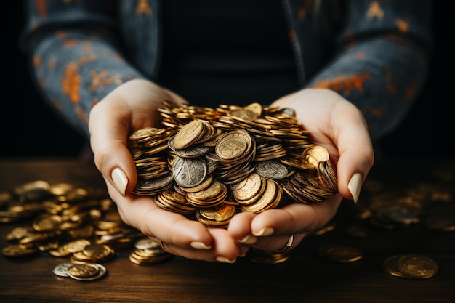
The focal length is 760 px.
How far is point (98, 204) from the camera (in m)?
0.630
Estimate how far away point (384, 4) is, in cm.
76.4
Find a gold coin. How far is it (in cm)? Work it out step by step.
Position in the image: (417, 266)
Endpoints: (397, 262), (438, 269)
Span in pixels = √((438 − 397)² + (269 − 262)²) = 42 px
Actual span ≈ 2.8 cm
Depth = focal length × actual span ÷ span in pixels = 760 × 2.8 ÷ 42 = 50.7 cm
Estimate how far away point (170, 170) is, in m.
0.530
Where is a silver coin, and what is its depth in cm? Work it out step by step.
Position in the image: (95, 277)
Endpoints: (70, 277), (106, 269)
Span in pixels = √((106 − 70)² + (277 − 269)²) = 37 px
Actual span ≈ 2.5 cm
Depth = focal length × actual span ÷ span in pixels = 760 × 2.5 ÷ 37 = 51.4 cm
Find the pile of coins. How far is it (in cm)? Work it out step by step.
Position in the image: (229, 161)
Endpoints: (133, 157), (333, 167)
Span in pixels = √((333 − 133)² + (167 − 157)²) = 200 px
Actual span ≈ 13.9 cm
Depth = focal length × actual span ÷ span in pixels = 760 × 13.9 ÷ 200 = 52.8 cm
